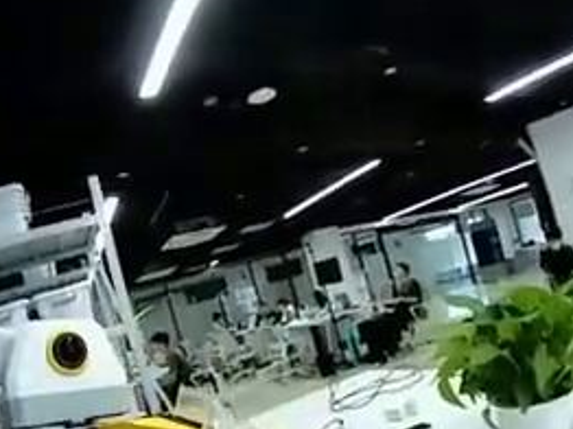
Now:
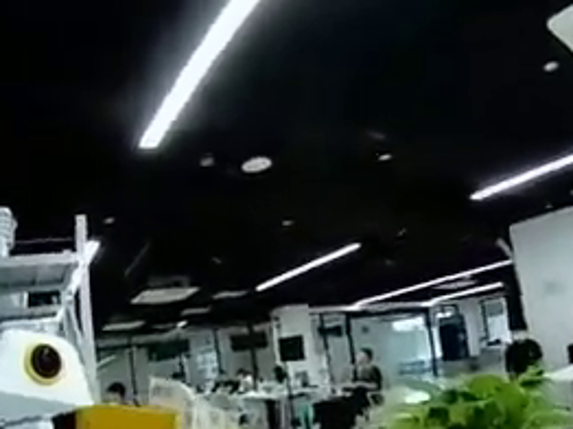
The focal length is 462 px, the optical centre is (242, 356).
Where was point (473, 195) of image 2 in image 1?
[485, 99]
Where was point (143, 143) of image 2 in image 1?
[142, 93]
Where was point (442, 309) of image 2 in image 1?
[472, 215]
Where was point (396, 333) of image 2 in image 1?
[430, 243]
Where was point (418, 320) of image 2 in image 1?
[450, 228]
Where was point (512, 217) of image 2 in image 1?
[529, 117]
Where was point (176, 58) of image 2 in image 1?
[159, 5]
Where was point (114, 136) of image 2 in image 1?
[113, 92]
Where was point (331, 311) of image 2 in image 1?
[362, 230]
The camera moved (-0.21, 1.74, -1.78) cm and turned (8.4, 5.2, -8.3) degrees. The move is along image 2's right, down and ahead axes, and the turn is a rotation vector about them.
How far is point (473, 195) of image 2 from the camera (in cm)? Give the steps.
In image 1: (485, 99)
Lens distortion: too large to triangulate
Depth by eye ≈ 411.0 cm
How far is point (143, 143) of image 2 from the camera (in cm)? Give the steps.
In image 1: (142, 93)
Lens distortion: too large to triangulate
Depth by eye ≈ 262.5 cm
